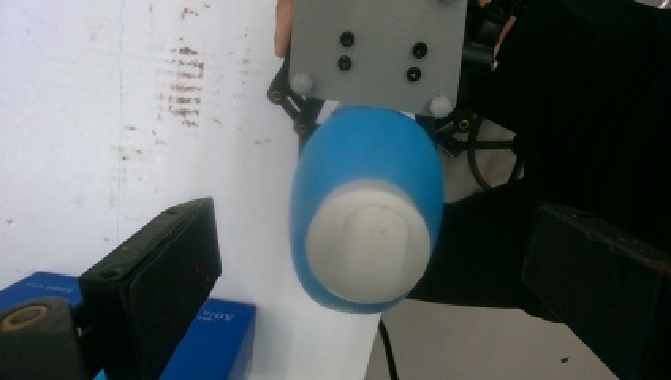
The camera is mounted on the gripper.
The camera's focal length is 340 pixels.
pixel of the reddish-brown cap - not in this picture
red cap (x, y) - no red cap in this image
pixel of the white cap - (372, 238)
